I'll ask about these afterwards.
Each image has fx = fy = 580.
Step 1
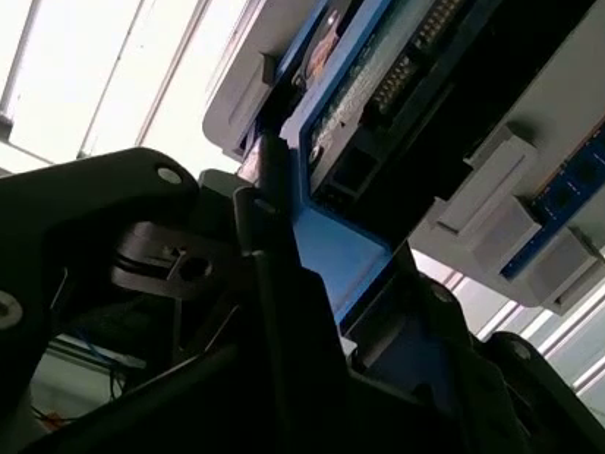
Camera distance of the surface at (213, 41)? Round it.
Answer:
Its depth is about 25 cm.
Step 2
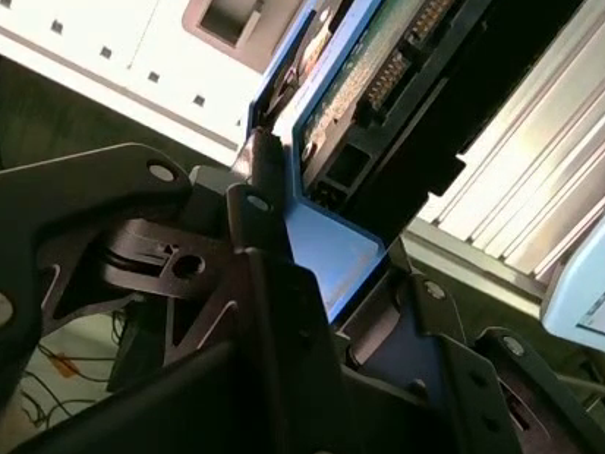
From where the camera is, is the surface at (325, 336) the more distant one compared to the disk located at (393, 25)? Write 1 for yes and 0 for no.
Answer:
0
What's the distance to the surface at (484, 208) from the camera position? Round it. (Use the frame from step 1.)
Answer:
The camera is 28 cm from the surface at (484, 208).
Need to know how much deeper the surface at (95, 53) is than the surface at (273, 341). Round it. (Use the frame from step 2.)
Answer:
My estimate is 36 cm.
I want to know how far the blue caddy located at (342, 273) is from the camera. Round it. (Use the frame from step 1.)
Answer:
I'd say 12 cm.
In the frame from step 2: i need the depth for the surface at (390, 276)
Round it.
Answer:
Close to 14 cm.
